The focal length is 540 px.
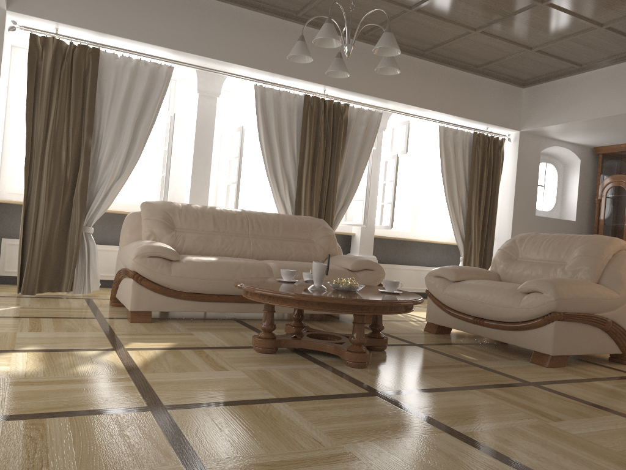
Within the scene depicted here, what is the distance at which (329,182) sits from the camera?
5907 millimetres

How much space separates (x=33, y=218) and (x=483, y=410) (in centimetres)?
390

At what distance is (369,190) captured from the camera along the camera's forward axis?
6389mm

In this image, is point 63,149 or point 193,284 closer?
point 193,284

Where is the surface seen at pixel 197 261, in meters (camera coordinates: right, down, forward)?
(-0.84, 0.19, 3.95)

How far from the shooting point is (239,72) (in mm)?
5496

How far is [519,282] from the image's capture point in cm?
431

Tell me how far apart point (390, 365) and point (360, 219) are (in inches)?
142

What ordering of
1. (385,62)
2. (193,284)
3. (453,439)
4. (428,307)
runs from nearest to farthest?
1. (453,439)
2. (385,62)
3. (193,284)
4. (428,307)

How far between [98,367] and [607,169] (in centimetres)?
719

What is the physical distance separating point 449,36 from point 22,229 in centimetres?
449

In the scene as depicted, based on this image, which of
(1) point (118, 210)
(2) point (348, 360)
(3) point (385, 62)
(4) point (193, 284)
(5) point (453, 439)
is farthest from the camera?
(1) point (118, 210)

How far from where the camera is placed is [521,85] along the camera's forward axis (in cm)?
691

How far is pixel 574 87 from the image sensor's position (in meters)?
6.33

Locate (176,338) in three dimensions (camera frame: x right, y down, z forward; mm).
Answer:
(-837, 638, 3336)

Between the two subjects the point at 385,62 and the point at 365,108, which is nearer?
the point at 385,62

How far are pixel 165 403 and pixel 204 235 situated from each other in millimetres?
2496

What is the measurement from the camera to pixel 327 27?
10.0ft

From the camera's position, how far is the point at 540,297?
3.49 m

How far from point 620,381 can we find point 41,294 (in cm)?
448

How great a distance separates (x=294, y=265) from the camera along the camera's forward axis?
14.2ft

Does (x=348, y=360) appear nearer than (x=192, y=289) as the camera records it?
Yes

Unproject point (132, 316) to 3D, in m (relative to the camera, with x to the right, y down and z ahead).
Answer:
(-1.25, 0.56, 3.74)
